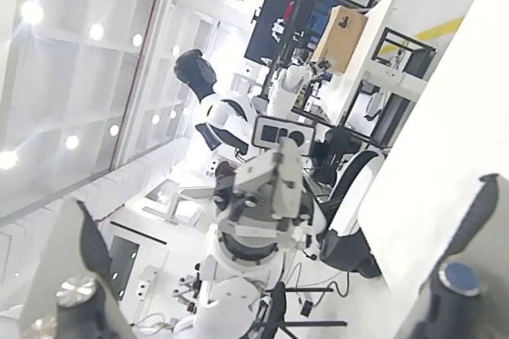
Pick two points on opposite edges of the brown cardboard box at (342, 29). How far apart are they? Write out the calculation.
Physical span ≈ 31.8 cm
Edge pixels: (329, 62), (351, 8)
Span in the image = sqrt((351 - 329)^2 + (62 - 8)^2) = 58 px
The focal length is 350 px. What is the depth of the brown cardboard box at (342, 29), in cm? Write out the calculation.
Depth = focal length * physical span / span in the image = 350 * 31.8 / 58 = 191.9 cm
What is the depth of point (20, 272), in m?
4.21
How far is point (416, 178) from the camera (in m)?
0.51
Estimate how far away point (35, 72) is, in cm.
382.4
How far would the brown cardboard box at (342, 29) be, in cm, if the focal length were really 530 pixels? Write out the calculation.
Depth = focal length * physical span / span in the image = 530 * 31.8 / 58 = 290.6 cm
